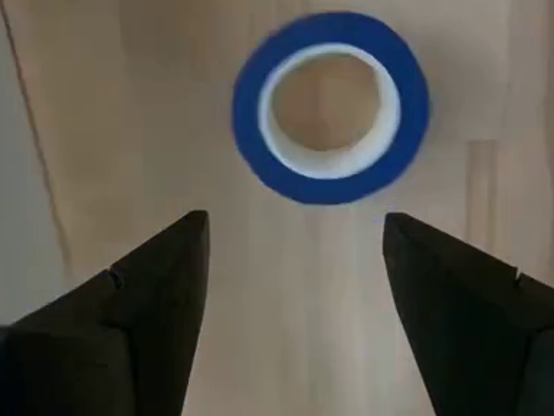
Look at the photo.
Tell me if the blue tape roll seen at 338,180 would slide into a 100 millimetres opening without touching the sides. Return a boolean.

true

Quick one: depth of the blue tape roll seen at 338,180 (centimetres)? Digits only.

15.0

